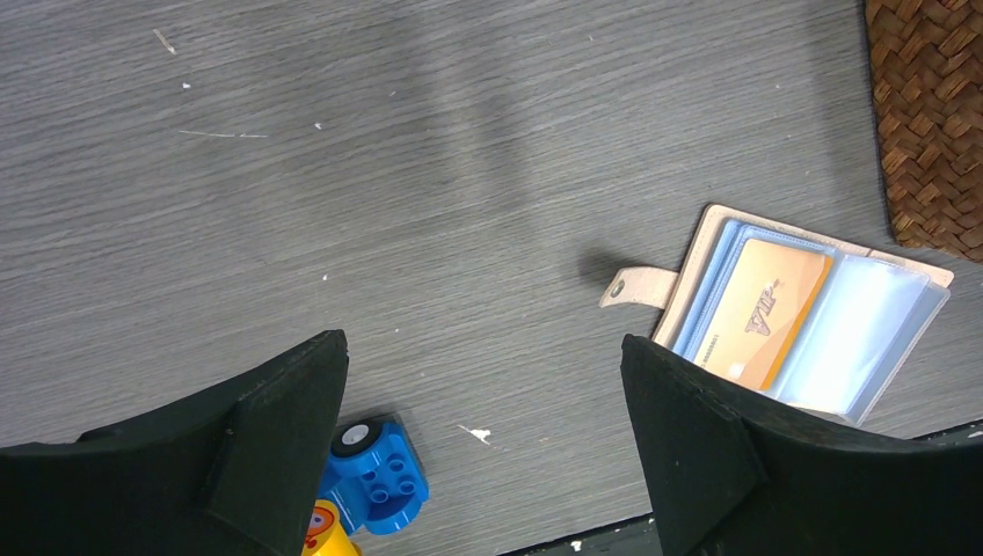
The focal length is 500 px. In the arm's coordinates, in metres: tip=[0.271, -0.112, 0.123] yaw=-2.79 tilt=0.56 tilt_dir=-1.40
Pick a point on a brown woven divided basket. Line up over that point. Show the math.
Brown woven divided basket: at (926, 41)
Going straight down, the gripper lands at: (459, 247)
Gap right in the picture ~ 0.200 m
Gap up in the picture ~ 0.094 m
Picture right, in the arm's axes = (cos(yaw), sin(yaw)) = (cos(-2.79), sin(-2.79)) = (-0.939, -0.344)
Picture up, in the arm's axes = (-sin(yaw), cos(yaw)) = (0.344, -0.939)
Move = gap right * picture right + gap up * picture up = 0.200 * (-0.939, -0.344) + 0.094 * (0.344, -0.939) = (-0.155, -0.157) m
New position = tip + move = (0.271, -0.112) + (-0.155, -0.157) = (0.116, -0.269) m
Distance to move = sqrt((-0.155)**2 + (-0.157)**2) = 0.221 m
Lined up to begin with (within 0.02 m)? 0.221 >= 0.02, so no
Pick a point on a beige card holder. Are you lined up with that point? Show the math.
Beige card holder: at (660, 289)
Going straight down, the gripper lands at: (459, 247)
Gap right in the picture ~ 0.109 m
Gap up in the picture ~ -0.026 m
Picture right, in the arm's axes = (cos(yaw), sin(yaw)) = (cos(-2.79), sin(-2.79)) = (-0.939, -0.344)
Picture up, in the arm's axes = (-sin(yaw), cos(yaw)) = (0.344, -0.939)
Move = gap right * picture right + gap up * picture up = 0.109 * (-0.939, -0.344) + (-0.026) * (0.344, -0.939) = (-0.111, -0.013) m
New position = tip + move = (0.271, -0.112) + (-0.111, -0.013) = (0.160, -0.125) m
Distance to move = sqrt((-0.111)**2 + (-0.013)**2) = 0.112 m
Lined up (within 0.02 m)? 0.112 >= 0.02, so no
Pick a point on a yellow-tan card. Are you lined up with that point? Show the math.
Yellow-tan card: at (779, 272)
Going straight down, the gripper lands at: (459, 247)
Gap right in the picture ~ 0.171 m
Gap up in the picture ~ -0.016 m
Picture right, in the arm's axes = (cos(yaw), sin(yaw)) = (cos(-2.79), sin(-2.79)) = (-0.939, -0.344)
Picture up, in the arm's axes = (-sin(yaw), cos(yaw)) = (0.344, -0.939)
Move = gap right * picture right + gap up * picture up = 0.171 * (-0.939, -0.344) + (-0.016) * (0.344, -0.939) = (-0.166, -0.044) m
New position = tip + move = (0.271, -0.112) + (-0.166, -0.044) = (0.105, -0.156) m
Distance to move = sqrt((-0.166)**2 + (-0.044)**2) = 0.172 m
Lined up (within 0.02 m)? 0.172 >= 0.02, so no
